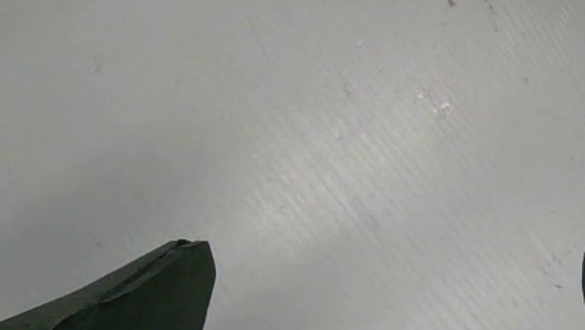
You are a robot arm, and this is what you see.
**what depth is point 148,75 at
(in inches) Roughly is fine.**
13

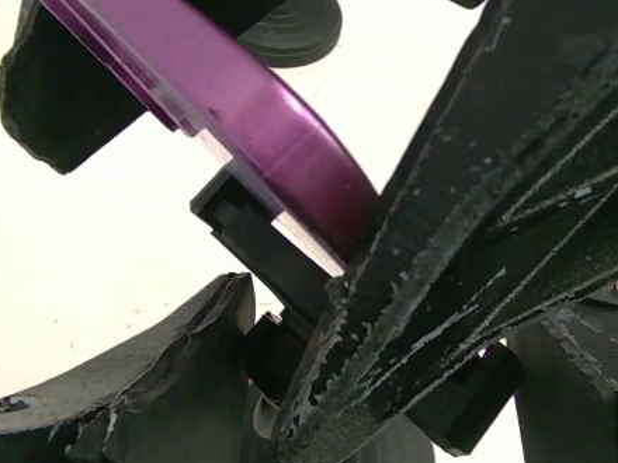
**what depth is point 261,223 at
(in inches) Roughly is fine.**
5

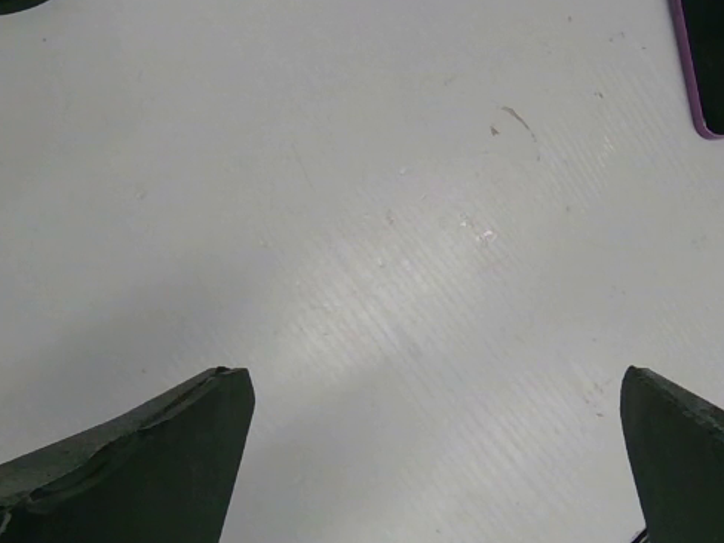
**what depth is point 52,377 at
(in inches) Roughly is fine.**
12

